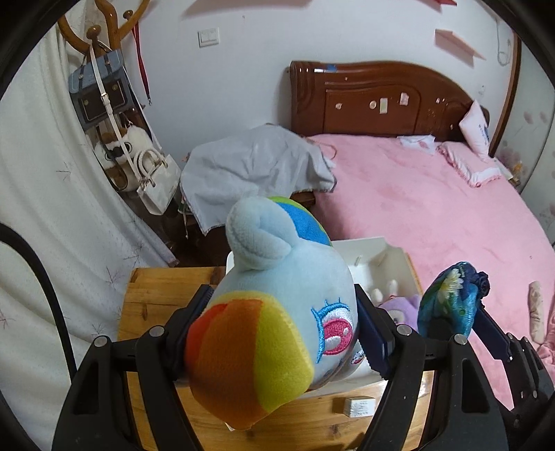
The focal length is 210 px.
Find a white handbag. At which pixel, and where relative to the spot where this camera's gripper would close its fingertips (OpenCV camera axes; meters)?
[155,180], offset (-0.432, -0.215, 0.519)

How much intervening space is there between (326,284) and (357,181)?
771 millimetres

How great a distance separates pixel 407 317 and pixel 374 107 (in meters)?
1.032

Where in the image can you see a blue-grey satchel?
[90,107]

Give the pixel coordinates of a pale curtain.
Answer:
(44, 194)

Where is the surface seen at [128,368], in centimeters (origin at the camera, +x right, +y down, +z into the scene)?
(-5.9, 5.4, 5.5)

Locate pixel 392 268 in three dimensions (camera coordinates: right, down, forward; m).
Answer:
(0.221, 0.071, 0.367)

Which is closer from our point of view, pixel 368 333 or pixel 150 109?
pixel 368 333

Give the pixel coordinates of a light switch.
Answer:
(207, 36)

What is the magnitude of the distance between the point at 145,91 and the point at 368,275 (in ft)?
3.326

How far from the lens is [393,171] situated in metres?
0.816

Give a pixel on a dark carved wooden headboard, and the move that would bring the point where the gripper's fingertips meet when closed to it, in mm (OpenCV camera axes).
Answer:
(375,101), offset (492, -699, 722)

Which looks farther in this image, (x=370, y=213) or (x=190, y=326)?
(x=370, y=213)

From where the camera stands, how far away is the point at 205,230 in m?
0.724

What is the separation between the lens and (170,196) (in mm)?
729

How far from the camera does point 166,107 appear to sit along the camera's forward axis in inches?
31.31

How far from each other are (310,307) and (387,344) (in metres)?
0.034

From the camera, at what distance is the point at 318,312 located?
2.83 inches

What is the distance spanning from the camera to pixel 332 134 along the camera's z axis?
947 millimetres

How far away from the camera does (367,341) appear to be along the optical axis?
0.253 ft

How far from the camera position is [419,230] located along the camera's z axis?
616 millimetres

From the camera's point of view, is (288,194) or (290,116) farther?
(290,116)

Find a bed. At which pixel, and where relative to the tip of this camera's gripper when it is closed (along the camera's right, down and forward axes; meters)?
(434, 208), offset (0.621, -0.127, 0.551)
